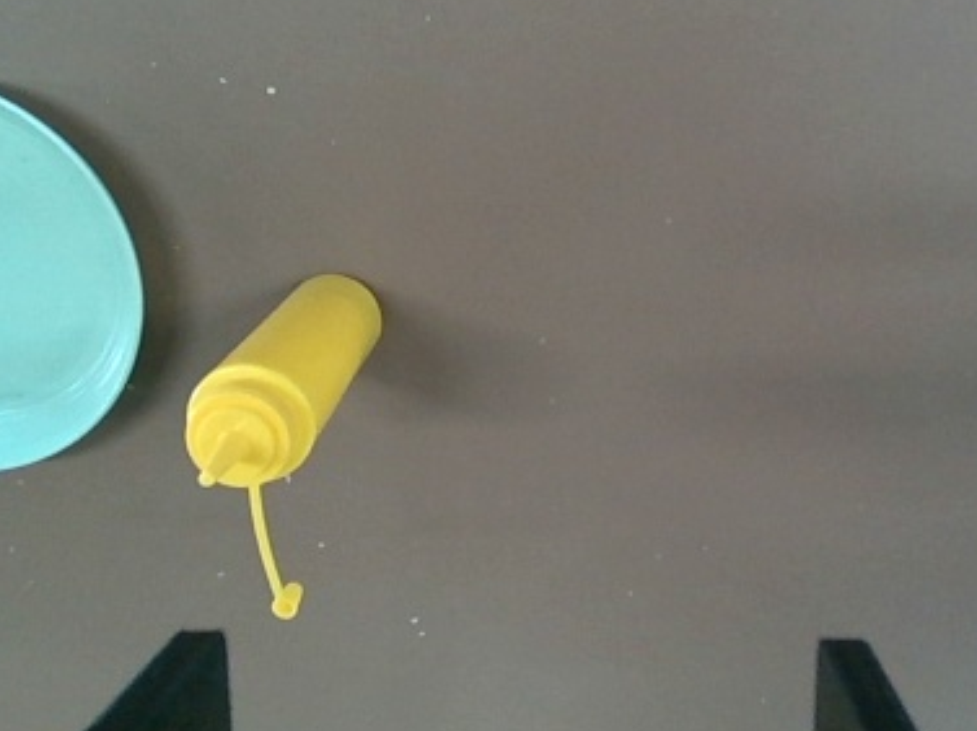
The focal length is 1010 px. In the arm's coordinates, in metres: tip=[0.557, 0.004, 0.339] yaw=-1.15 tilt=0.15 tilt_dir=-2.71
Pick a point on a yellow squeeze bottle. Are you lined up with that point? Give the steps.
Yellow squeeze bottle: pixel (260, 408)
Spot straight below the gripper: (567, 234)
Error right in the image ≈ -0.110 m
Error up in the image ≈ -0.034 m
Image right, in the arm's axes = (cos(yaw), sin(yaw)) = (cos(-1.15), sin(-1.15)) = (0.408, -0.913)
Image up, in the arm's axes = (-sin(yaw), cos(yaw)) = (0.913, 0.408)
Move = error right × image right + error up × image up = -0.110 × (0.408, -0.913) + (-0.034) × (0.913, 0.408) = (-0.076, 0.087) m
New position = tip + move = (0.557, 0.004) + (-0.076, 0.087) = (0.481, 0.091) m
Distance to move = √((-0.076)² + 0.087²) = 0.116 m
Lined up (within 0.02 m)? 0.116 ≥ 0.02, so no
